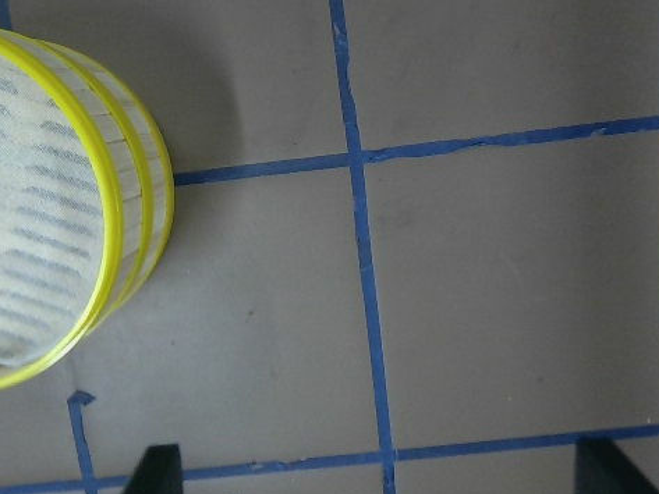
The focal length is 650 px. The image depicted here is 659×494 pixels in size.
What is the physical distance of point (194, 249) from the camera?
0.494 meters

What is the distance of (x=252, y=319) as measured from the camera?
1.655 ft

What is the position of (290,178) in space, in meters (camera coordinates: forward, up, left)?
(0.481, 0.051, 0.029)

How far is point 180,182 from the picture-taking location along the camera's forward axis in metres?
0.483

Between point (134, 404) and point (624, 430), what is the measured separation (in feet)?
1.272

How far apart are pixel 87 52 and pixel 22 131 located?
0.101 meters

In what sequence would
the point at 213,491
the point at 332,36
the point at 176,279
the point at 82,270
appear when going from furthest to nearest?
the point at 213,491 → the point at 176,279 → the point at 332,36 → the point at 82,270

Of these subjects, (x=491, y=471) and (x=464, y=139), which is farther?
(x=491, y=471)

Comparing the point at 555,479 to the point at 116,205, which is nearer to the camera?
the point at 116,205

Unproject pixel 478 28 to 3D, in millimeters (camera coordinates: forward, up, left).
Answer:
(456, 156, -106)

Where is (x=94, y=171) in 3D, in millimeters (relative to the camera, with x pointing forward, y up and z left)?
(397, 46, 145)

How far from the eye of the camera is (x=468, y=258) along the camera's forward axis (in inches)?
19.30

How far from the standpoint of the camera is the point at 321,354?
509 mm

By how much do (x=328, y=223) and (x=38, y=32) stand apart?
0.830ft

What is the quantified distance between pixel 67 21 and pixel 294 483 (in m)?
0.396

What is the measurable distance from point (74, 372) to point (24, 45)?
0.866ft

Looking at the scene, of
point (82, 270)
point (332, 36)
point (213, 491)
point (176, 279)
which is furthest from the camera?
point (213, 491)

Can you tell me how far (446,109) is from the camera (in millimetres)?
468

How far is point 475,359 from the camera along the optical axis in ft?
1.660

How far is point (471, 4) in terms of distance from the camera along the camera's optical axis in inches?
17.84

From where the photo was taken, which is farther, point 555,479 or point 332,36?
point 555,479

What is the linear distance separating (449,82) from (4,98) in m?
0.295

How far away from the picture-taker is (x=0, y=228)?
0.407 metres
